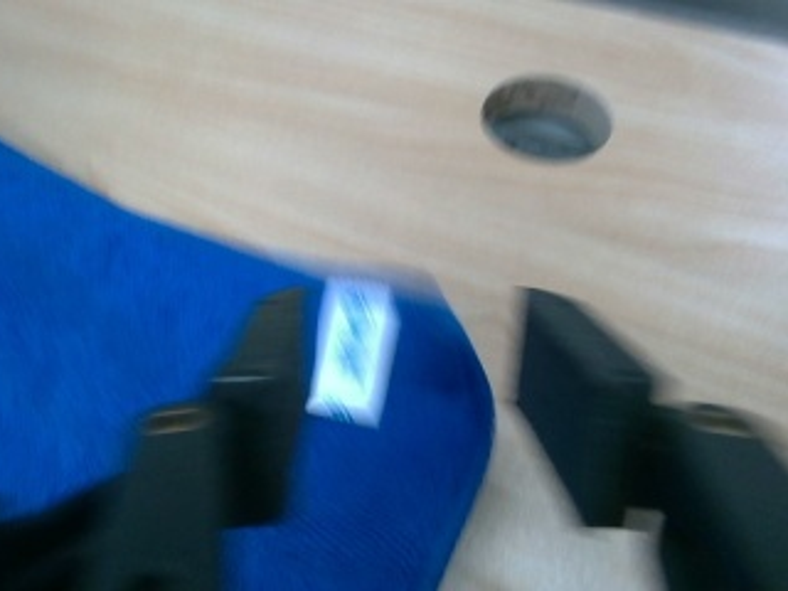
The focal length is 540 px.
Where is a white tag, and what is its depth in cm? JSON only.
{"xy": [358, 333], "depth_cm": 16.2}
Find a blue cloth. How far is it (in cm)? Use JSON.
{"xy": [45, 313], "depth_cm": 16.9}
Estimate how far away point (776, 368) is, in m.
0.151
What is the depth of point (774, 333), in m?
0.157
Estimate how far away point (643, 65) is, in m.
0.222
